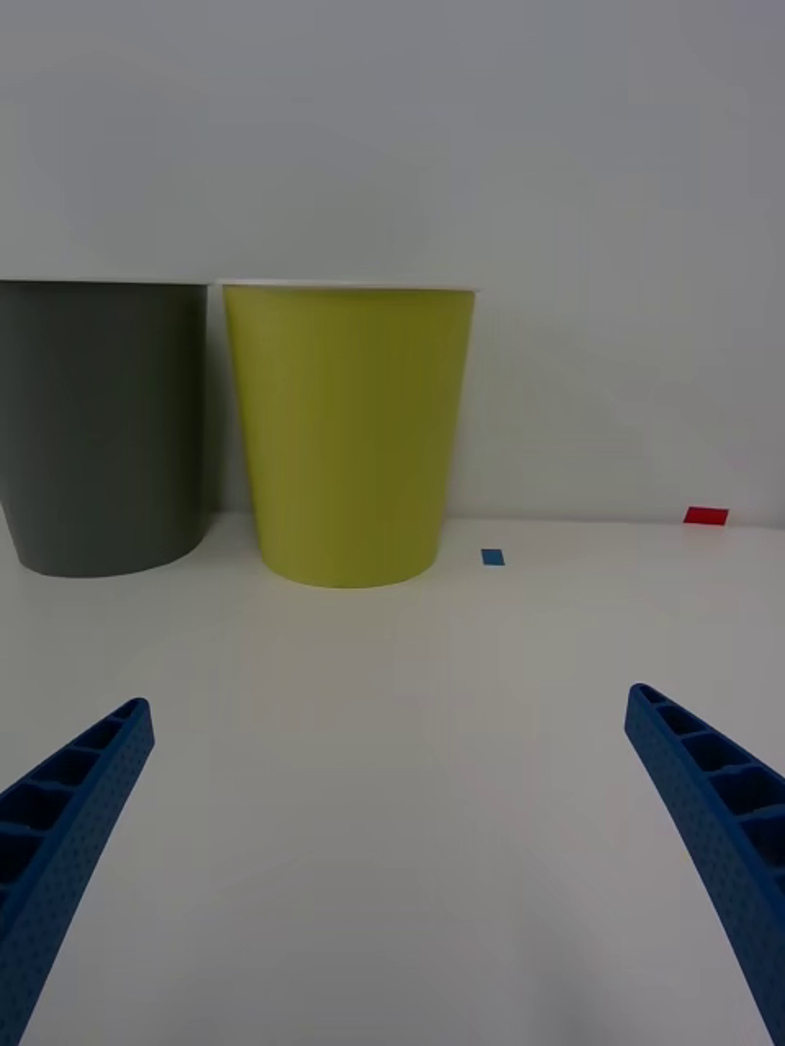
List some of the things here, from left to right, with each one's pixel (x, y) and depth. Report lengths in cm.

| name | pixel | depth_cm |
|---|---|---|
| dark gray cup | [102, 384] | 45.9 |
| yellow-green cup | [349, 394] | 44.5 |

